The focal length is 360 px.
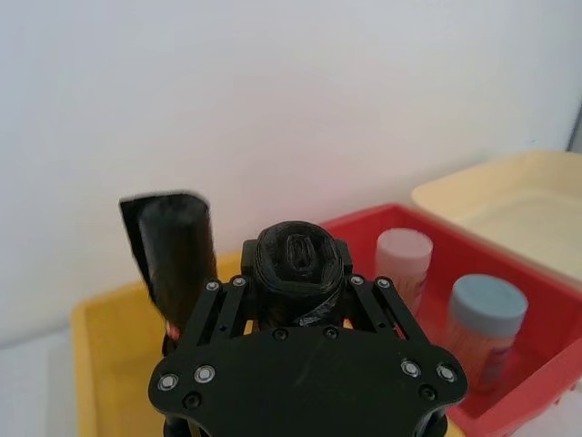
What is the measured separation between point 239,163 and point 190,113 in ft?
0.238

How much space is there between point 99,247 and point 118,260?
0.98 inches

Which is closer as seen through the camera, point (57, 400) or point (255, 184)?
point (57, 400)

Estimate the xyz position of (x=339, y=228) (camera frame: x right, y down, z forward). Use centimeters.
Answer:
(5.9, 1.0, 42.4)

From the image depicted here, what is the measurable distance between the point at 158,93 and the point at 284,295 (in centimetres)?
24.5

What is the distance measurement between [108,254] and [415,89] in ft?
1.406

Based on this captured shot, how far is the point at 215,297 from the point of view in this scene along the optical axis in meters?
0.147

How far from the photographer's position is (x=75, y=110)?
28.6 cm

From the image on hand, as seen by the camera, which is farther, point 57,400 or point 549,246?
point 549,246

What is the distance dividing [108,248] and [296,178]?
21.7cm

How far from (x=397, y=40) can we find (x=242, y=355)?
439 mm

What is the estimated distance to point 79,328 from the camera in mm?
279

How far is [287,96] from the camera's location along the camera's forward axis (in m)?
0.383

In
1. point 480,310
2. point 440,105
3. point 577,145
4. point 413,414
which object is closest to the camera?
point 413,414

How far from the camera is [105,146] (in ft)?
1.016

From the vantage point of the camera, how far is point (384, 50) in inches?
16.84

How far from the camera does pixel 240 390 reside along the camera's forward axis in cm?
10.1

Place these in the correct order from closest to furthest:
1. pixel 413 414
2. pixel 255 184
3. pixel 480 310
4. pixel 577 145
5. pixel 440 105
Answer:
1. pixel 413 414
2. pixel 480 310
3. pixel 255 184
4. pixel 440 105
5. pixel 577 145

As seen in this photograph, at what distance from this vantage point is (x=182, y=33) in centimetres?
30.3

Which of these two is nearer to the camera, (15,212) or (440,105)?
(15,212)

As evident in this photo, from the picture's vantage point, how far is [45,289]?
0.341 m

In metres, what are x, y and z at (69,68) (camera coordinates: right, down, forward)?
(-0.169, -0.116, 0.272)

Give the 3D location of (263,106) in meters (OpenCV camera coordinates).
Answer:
(-0.028, -0.117, 0.371)
